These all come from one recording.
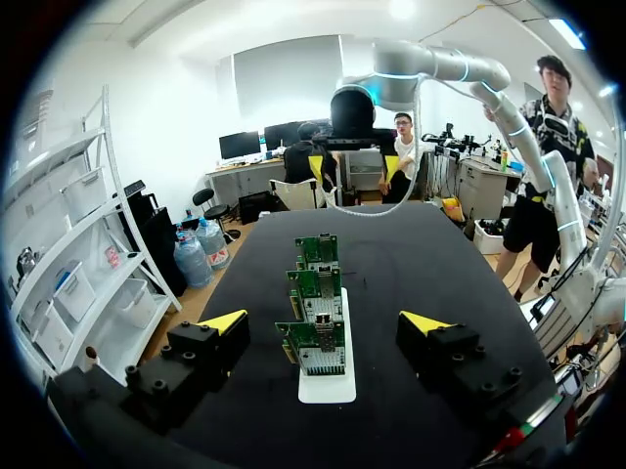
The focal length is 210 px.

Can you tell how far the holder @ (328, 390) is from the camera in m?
0.23 m.

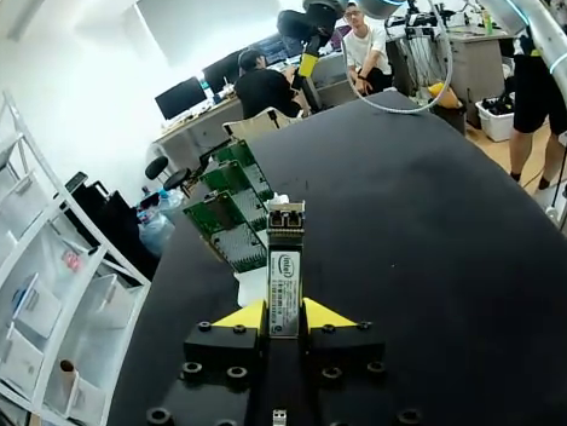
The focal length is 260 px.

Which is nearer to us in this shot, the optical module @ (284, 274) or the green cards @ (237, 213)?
The optical module.

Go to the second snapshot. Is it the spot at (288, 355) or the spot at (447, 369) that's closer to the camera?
The spot at (447, 369).

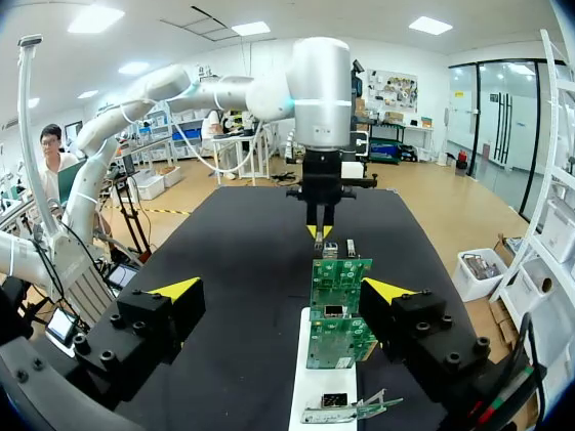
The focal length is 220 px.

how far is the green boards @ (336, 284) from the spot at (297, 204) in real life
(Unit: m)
0.44 m.

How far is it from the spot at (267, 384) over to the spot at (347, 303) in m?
0.15 m.

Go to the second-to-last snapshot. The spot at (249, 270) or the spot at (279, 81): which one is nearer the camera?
The spot at (249, 270).

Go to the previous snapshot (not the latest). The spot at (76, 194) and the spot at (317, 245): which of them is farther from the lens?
The spot at (76, 194).

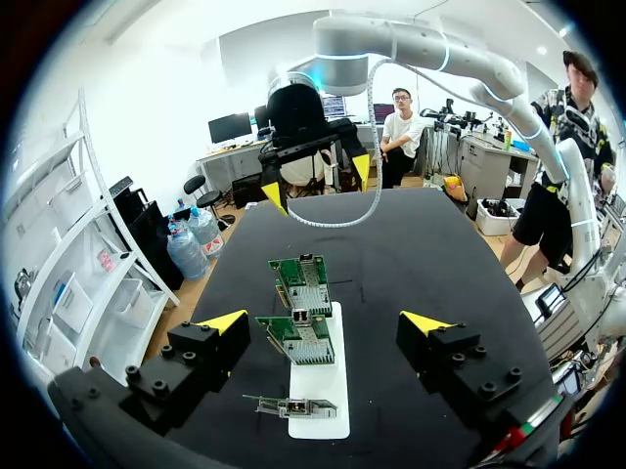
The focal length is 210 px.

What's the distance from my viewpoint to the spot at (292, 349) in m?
0.20 m.

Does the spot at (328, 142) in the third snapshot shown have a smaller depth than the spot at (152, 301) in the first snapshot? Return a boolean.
True

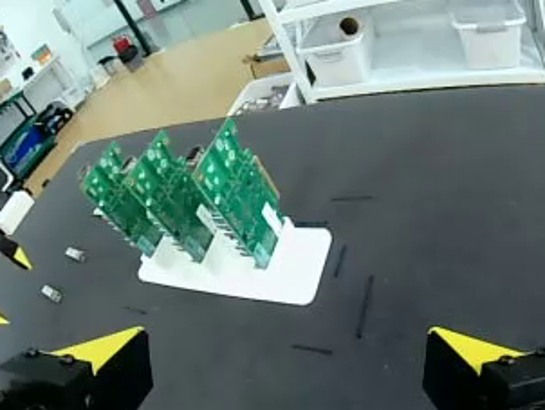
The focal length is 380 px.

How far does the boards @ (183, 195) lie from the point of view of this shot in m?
0.34 m.

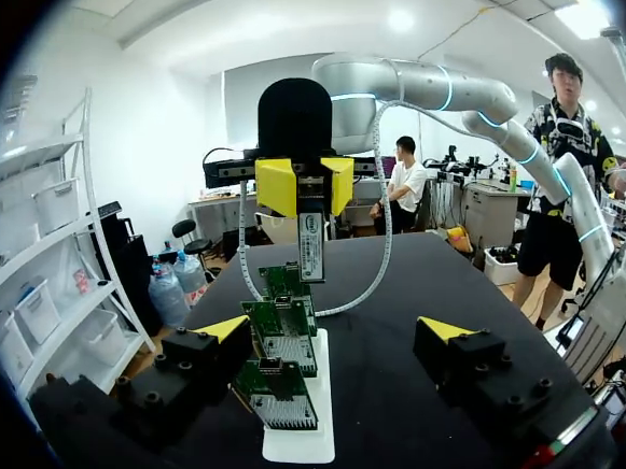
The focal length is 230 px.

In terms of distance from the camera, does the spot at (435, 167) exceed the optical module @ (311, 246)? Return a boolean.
True

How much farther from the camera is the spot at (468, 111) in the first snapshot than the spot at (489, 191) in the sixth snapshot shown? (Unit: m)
0.64 m.

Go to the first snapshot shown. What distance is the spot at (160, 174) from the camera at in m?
1.55 m.

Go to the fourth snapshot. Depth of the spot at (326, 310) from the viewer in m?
0.29 m.

